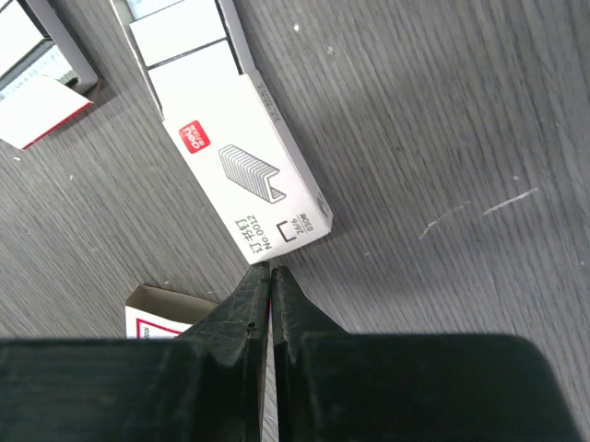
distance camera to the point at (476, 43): 11.2 cm
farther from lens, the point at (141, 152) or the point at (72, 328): the point at (72, 328)
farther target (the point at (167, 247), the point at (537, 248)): the point at (167, 247)
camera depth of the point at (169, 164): 14.2 cm
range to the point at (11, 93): 12.5 cm
